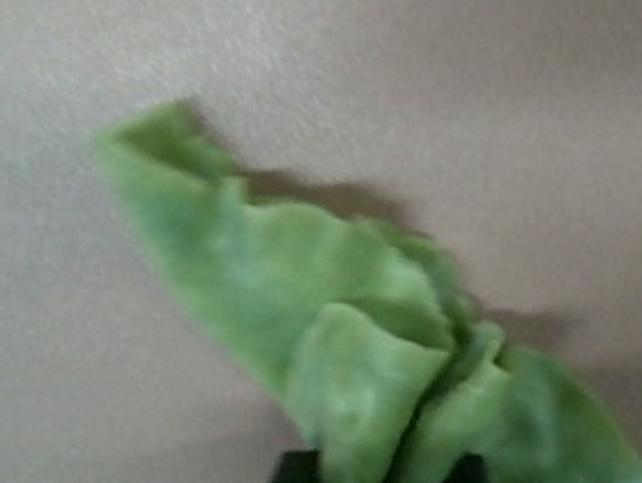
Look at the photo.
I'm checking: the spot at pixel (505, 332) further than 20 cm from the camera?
nope

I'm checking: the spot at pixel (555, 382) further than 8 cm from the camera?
yep

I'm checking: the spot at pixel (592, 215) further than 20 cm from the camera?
nope

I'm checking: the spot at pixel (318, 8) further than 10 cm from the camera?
yep

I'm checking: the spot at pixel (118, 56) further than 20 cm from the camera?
nope

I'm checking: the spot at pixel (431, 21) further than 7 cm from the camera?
yep

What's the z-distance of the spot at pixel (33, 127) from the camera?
about 16.6 cm

